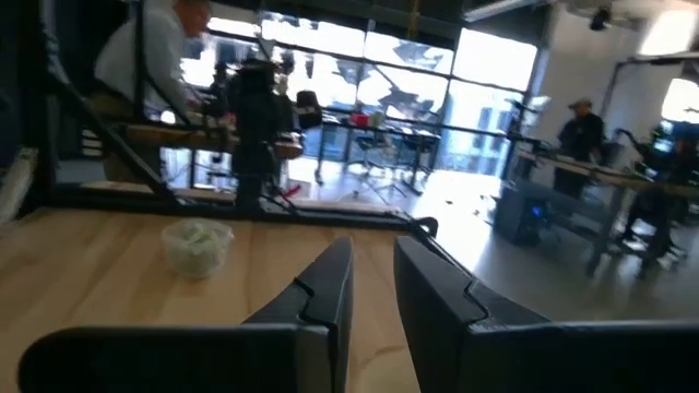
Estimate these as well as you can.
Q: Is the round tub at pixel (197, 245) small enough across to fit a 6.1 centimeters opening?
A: no
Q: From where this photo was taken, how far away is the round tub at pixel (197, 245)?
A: The depth is 48.0 centimeters.
